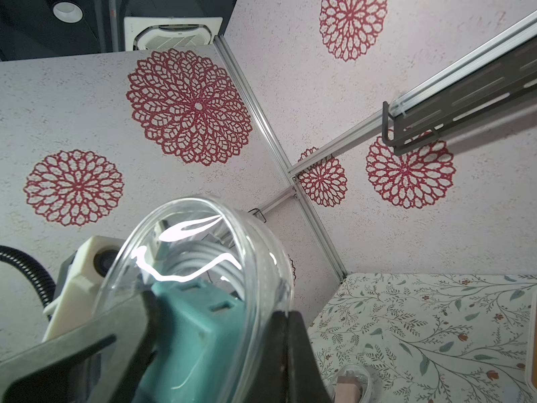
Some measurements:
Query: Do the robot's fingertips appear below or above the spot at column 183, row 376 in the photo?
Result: above
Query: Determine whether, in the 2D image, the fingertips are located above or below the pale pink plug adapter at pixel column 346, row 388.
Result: above
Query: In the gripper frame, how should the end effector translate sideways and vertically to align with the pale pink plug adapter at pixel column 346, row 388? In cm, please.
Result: right by 10.9; down by 40.0
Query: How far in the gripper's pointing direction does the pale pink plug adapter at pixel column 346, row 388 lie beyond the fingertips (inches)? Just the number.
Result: 6.6
